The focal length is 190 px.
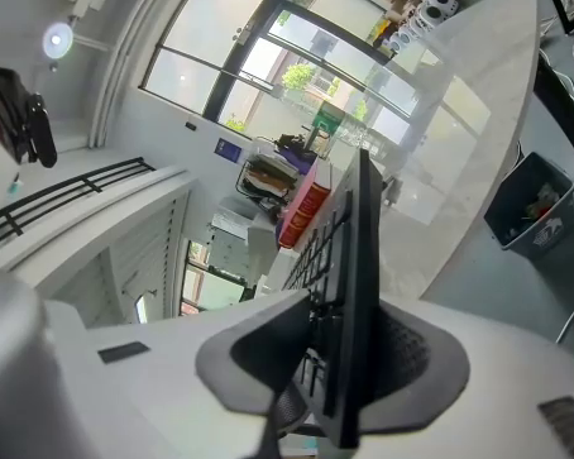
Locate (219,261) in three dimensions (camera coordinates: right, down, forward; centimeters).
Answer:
(-132.2, 62.6, 379.2)

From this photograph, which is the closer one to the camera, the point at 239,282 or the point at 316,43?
the point at 316,43

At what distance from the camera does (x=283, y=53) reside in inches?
97.80

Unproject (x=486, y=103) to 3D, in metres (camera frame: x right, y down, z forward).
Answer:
(0.166, -0.104, 0.082)

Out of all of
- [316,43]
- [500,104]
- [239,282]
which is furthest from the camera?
[239,282]

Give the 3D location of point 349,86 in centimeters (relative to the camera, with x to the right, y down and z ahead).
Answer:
(99.1, -247.8, 260.3)

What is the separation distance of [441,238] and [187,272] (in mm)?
5147

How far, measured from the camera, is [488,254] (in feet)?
0.239

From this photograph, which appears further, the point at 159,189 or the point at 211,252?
the point at 211,252

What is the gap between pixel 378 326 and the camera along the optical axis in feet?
0.242

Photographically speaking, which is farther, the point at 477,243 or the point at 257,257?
the point at 257,257

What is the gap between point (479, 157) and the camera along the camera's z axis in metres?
0.089

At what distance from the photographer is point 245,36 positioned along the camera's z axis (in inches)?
91.36

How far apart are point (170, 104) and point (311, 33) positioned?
2797 millimetres

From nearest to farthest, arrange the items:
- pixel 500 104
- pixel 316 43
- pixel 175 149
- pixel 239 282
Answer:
pixel 500 104, pixel 316 43, pixel 175 149, pixel 239 282

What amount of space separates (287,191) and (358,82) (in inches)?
90.39

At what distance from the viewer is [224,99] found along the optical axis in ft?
9.580

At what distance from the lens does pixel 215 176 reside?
11.020 ft

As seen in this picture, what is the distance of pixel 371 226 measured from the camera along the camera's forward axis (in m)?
0.089

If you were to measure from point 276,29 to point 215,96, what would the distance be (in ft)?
5.246

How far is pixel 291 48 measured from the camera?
240.3 centimetres

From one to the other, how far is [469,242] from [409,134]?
7.15 inches

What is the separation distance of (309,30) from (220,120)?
2.241 m
